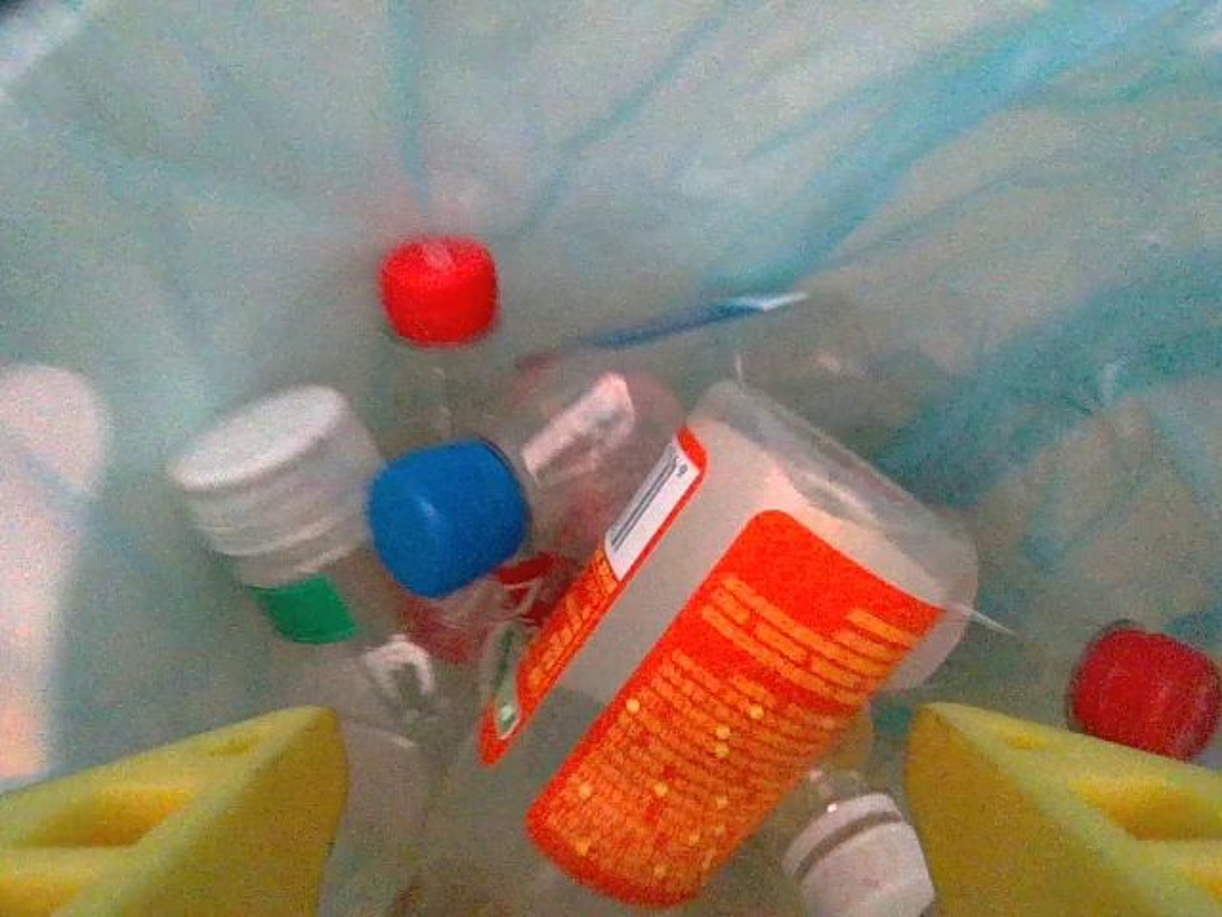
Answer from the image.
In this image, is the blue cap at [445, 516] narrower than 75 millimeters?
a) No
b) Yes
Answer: b) Yes
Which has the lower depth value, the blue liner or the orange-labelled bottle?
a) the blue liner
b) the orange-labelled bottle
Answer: b) the orange-labelled bottle
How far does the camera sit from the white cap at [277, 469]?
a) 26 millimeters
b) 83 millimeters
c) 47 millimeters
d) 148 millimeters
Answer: d) 148 millimeters
